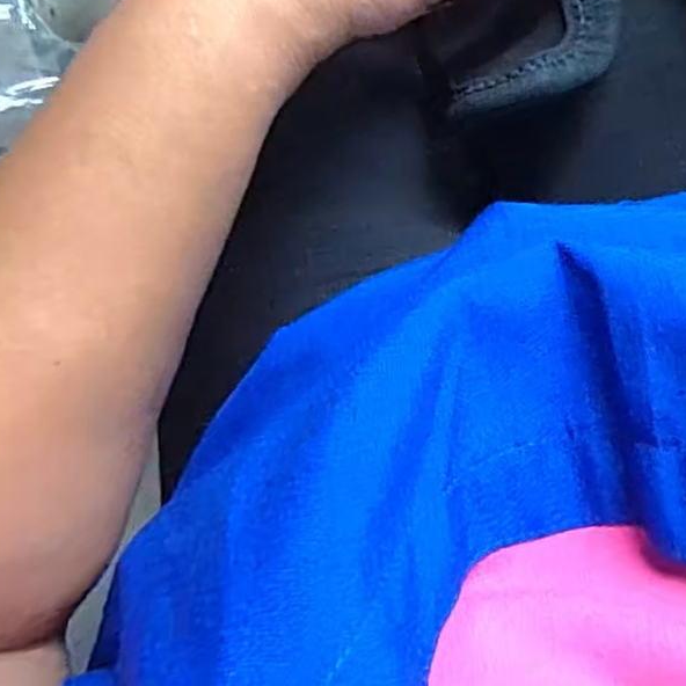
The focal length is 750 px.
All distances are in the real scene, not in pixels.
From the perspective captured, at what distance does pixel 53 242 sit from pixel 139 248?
0.019 metres

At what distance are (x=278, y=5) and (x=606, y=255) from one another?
0.369 feet

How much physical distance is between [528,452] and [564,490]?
1.4 centimetres

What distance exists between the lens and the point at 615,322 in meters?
0.161

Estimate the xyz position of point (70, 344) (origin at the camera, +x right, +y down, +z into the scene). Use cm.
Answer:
(-6.4, -0.2, 20.3)

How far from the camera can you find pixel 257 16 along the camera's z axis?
0.198m

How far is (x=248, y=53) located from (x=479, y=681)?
15.8cm

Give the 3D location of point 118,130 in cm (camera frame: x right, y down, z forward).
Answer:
(-5.5, -5.5, 19.7)

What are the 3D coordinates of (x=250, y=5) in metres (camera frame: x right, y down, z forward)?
(-0.025, -0.091, 0.197)

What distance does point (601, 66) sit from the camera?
249mm

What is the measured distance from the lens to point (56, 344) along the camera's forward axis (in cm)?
20.1

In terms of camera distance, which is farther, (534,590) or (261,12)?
(261,12)

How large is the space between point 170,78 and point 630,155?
18.0 centimetres

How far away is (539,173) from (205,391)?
15.3cm

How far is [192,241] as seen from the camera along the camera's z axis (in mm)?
220

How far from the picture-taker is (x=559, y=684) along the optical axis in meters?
0.154

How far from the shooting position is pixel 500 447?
181 millimetres

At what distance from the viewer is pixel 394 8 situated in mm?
215

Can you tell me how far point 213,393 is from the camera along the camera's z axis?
28.1cm

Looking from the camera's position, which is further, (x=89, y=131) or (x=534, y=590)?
(x=89, y=131)
